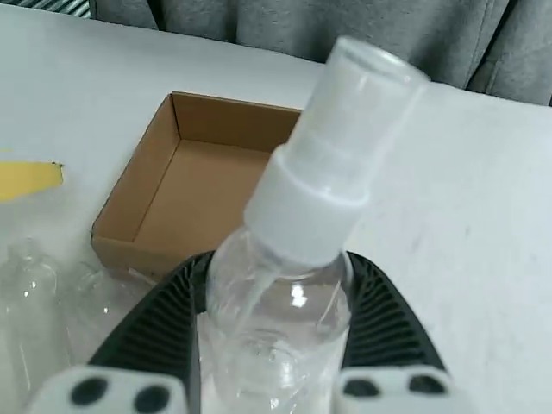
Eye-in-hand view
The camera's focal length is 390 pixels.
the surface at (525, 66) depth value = 45cm
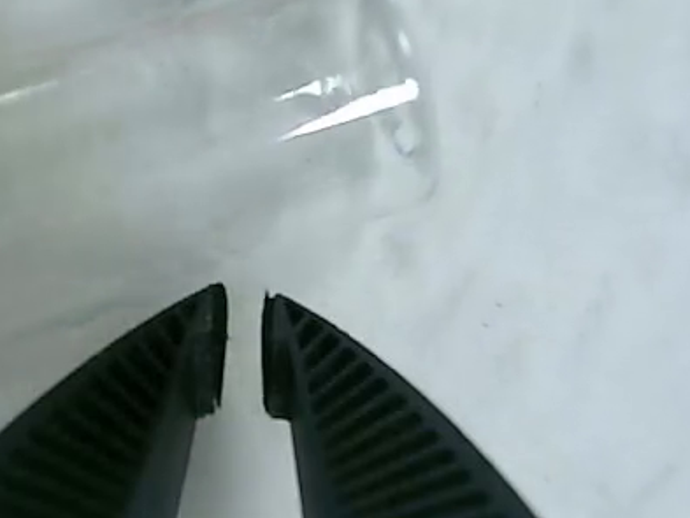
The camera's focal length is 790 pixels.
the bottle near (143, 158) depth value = 14cm
